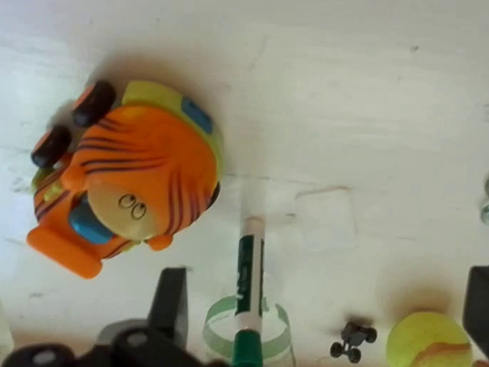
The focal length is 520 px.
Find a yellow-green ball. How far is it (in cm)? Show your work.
Position in the image: (428, 344)
Endpoints: (386, 353), (471, 353)
Apparent span = 471 − 386 = 85 px
Real span ≈ 6.0 cm
Distance from the camera = focal length × real span ÷ apparent span = 520 × 6.0 ÷ 85 = 36.7 cm
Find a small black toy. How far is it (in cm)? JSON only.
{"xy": [356, 333], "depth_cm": 42.8}
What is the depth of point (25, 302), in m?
0.44
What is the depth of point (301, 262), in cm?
39.1
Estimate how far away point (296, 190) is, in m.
0.34
